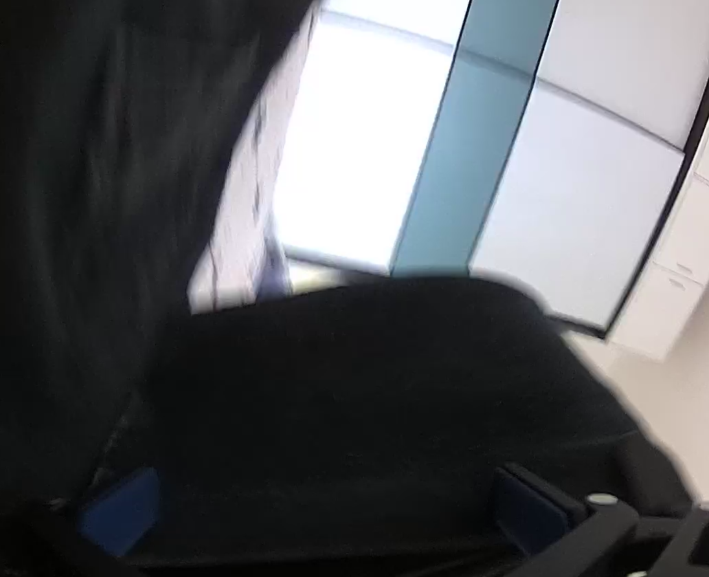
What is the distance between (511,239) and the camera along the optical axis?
1.930m

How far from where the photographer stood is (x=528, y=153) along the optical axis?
177.2cm

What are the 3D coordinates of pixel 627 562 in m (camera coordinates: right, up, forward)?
(0.054, -0.051, 0.079)

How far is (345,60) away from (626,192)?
1.191 metres

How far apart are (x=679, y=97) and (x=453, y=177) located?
3.390ft

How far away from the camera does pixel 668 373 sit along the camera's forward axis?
7.407ft

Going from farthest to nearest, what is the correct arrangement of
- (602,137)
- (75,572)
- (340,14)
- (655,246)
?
(655,246)
(602,137)
(340,14)
(75,572)

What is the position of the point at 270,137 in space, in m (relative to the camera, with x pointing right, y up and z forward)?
(-0.131, 0.242, 0.791)

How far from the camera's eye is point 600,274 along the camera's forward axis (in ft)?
6.572

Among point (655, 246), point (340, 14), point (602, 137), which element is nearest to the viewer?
point (340, 14)

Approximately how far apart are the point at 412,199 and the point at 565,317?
0.866 metres

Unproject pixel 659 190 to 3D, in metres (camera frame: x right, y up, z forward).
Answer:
(1.261, 0.434, 1.833)

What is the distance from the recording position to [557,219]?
1.888m

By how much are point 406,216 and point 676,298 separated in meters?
1.340

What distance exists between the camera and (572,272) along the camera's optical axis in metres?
1.997

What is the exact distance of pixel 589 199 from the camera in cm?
185.2

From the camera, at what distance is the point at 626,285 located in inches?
79.99

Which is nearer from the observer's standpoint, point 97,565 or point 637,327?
point 97,565

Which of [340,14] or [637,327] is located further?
[637,327]

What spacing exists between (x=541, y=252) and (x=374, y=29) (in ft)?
3.455

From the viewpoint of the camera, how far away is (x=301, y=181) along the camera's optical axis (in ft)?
5.895

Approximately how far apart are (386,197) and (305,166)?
310mm

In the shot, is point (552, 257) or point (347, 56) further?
point (552, 257)
